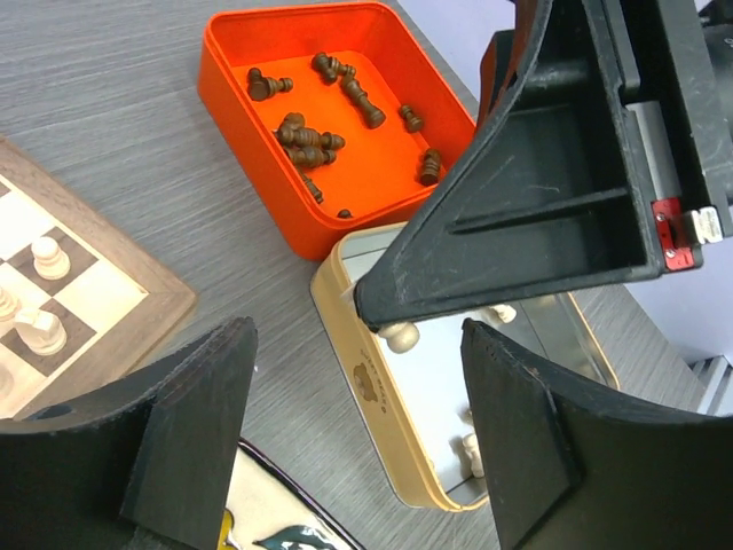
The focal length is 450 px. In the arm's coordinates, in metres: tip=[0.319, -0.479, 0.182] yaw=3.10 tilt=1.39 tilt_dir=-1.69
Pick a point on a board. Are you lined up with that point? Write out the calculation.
Board: pixel (118, 303)
Spot straight below the gripper: (357, 332)
Offset right in the image ≈ -0.089 m
Offset up in the image ≈ 0.051 m
Image right, in the arm's axes = (cos(yaw), sin(yaw)) = (cos(3.10), sin(3.10)) = (-0.999, 0.042)
Image up, in the arm's axes = (-sin(yaw), cos(yaw)) = (-0.042, -0.999)
Move = offset right × image right + offset up × image up = -0.089 × (-0.999, 0.042) + 0.051 × (-0.042, -0.999) = (0.087, -0.055) m
Target = tip + move = (0.319, -0.479) + (0.087, -0.055) = (0.406, -0.534) m
Distance to move = √(0.087² + (-0.055)²) = 0.103 m
Lined up (within 0.02 m)? 0.103 ≥ 0.02, so no
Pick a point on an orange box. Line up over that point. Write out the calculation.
Orange box: pixel (372, 182)
Spot straight below the gripper: (357, 332)
Offset right in the image ≈ 0.075 m
Offset up in the image ≈ 0.201 m
Image right, in the arm's axes = (cos(yaw), sin(yaw)) = (cos(3.10), sin(3.10)) = (-0.999, 0.042)
Image up, in the arm's axes = (-sin(yaw), cos(yaw)) = (-0.042, -0.999)
Move = offset right × image right + offset up × image up = 0.075 × (-0.999, 0.042) + 0.201 × (-0.042, -0.999) = (-0.083, -0.198) m
Target = tip + move = (0.319, -0.479) + (-0.083, -0.198) = (0.236, -0.677) m
Distance to move = √((-0.083)² + (-0.198)²) = 0.215 m
Lined up before the move (within 0.02 m)? 0.215 ≥ 0.02, so no
